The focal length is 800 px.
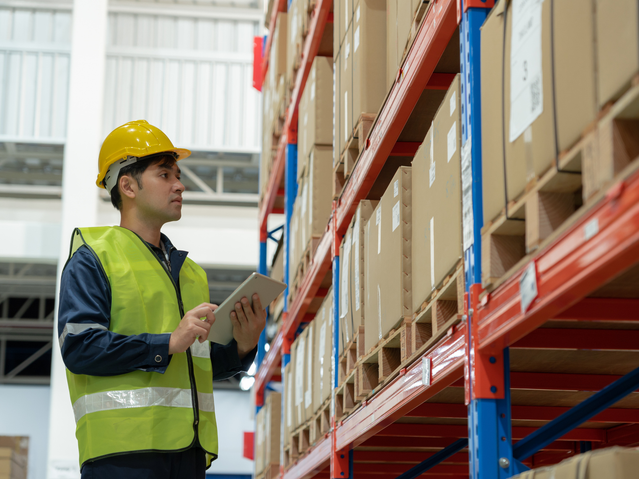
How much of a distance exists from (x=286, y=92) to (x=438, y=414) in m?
4.80

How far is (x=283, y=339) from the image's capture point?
7.65m

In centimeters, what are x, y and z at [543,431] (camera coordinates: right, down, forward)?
(67, 57, 239)

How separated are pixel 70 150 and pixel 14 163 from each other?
2.77m

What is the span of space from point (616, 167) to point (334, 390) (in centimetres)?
320

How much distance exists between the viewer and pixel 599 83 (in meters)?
1.67

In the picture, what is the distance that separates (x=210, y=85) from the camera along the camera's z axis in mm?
15365

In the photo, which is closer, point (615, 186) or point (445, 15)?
point (615, 186)

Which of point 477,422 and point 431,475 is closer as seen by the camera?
point 477,422

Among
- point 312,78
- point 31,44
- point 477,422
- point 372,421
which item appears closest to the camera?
point 477,422

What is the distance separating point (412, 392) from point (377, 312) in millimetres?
657

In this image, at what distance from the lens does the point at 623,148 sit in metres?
1.62

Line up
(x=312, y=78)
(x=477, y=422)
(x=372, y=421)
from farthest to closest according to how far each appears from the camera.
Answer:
(x=312, y=78) > (x=372, y=421) > (x=477, y=422)

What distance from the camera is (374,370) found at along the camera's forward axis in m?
4.02

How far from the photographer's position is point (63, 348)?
2.77 meters

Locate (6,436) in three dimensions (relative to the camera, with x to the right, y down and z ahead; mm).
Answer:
(-6046, 3820, 15484)

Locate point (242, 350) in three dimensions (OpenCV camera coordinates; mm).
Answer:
(-315, 455, 3281)

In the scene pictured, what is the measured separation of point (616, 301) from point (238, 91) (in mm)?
13677

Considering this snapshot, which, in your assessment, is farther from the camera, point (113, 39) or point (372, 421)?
point (113, 39)

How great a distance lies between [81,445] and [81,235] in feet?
2.60

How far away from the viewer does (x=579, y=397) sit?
3916 mm

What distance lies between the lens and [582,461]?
6.04 ft

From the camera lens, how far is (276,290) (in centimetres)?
320
